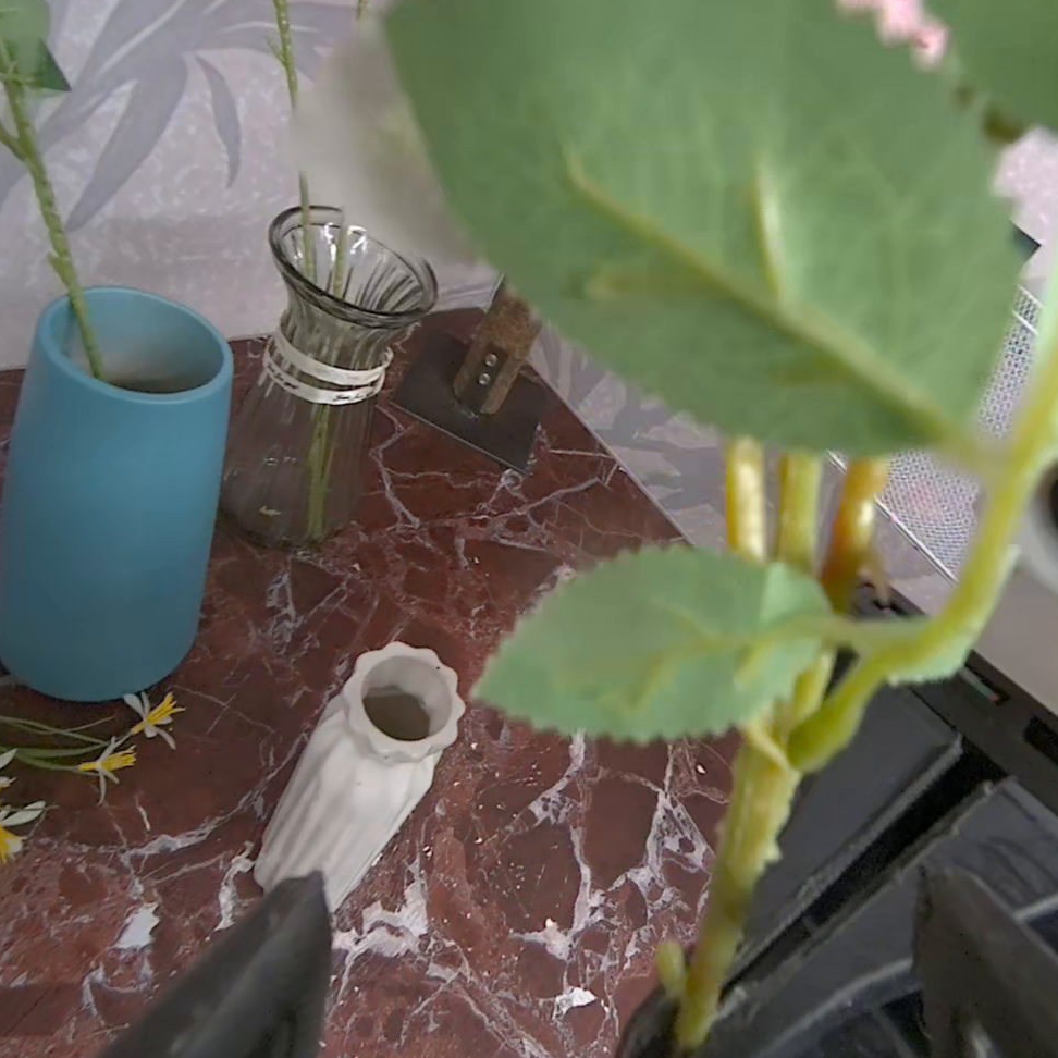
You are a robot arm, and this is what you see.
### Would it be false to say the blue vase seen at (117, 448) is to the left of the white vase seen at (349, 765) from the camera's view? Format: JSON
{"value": "no"}

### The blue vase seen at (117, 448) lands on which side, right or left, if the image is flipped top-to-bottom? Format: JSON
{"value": "left"}

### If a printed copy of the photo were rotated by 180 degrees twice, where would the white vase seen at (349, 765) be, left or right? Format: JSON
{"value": "left"}

